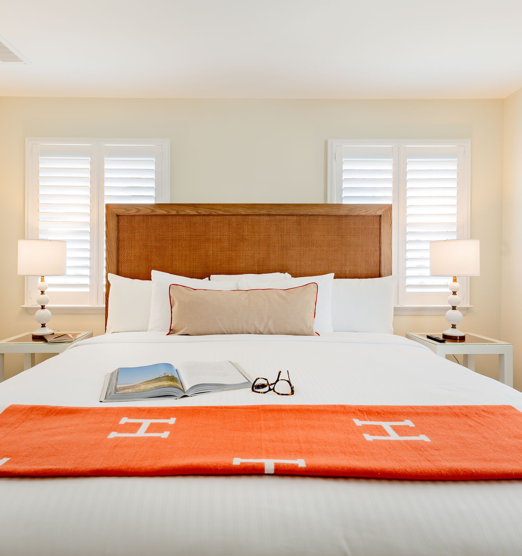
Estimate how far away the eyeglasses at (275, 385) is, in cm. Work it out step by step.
Edge pixels: (251, 386), (293, 387)
Real size ≈ 14.1 cm
Apparent size = √((293 - 251)² + (387 - 386)²) = 42 px
Focal length ≈ 400 px
Distance = focal length · real size / apparent size = 400 · 14.1 / 42 = 134.3 cm
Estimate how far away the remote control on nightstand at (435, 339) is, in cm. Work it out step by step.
Edge pixels: (426, 335), (445, 342)
Real size ≈ 14.1 cm
Apparent size = √((445 - 426)² + (342 - 335)²) = 20 px
Distance = focal length · real size / apparent size = 400 · 14.1 / 20 = 282.0 cm
